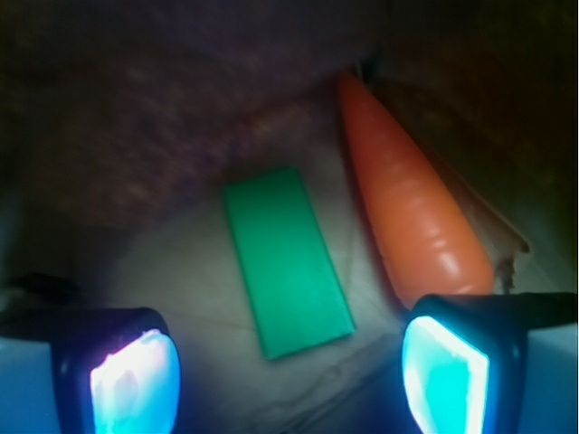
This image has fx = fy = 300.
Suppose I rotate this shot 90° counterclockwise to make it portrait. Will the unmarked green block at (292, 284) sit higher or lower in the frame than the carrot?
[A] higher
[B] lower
[B] lower

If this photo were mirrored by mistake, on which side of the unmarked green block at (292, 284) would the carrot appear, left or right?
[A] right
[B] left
[B] left

